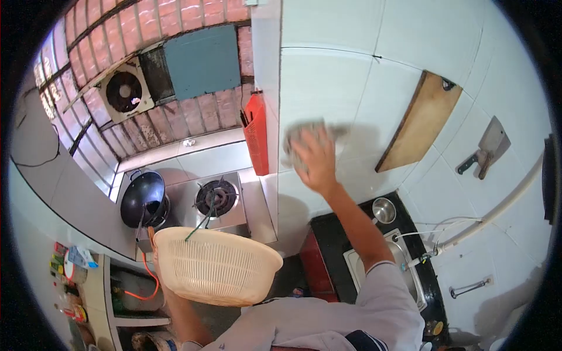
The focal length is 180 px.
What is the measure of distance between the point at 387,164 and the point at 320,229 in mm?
415

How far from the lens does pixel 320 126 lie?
34.0 centimetres

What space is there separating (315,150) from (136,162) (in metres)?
1.058

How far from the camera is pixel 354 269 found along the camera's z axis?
0.643 meters

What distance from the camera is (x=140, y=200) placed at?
2.393 ft

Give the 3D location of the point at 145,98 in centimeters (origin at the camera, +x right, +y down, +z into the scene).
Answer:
(-68.4, -40.3, 63.2)

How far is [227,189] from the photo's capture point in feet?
2.987

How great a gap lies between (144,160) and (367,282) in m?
1.178

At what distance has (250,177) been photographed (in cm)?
110.3

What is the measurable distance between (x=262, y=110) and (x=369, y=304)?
0.482 meters

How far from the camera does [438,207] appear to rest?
1.871 feet

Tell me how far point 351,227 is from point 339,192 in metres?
0.091

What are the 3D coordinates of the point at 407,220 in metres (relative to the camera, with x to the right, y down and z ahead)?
(0.686, 0.230, 0.792)

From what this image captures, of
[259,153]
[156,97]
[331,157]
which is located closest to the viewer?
[331,157]

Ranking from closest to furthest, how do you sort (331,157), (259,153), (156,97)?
1. (331,157)
2. (259,153)
3. (156,97)

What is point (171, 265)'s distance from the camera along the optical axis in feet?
0.843

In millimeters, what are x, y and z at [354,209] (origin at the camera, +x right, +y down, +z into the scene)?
(174, 74, 408)

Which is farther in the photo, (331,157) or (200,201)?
(200,201)

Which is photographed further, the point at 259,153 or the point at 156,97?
the point at 156,97

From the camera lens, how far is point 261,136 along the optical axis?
1.571 ft

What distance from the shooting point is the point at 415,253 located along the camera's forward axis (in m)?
0.655

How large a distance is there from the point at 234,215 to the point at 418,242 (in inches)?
37.30
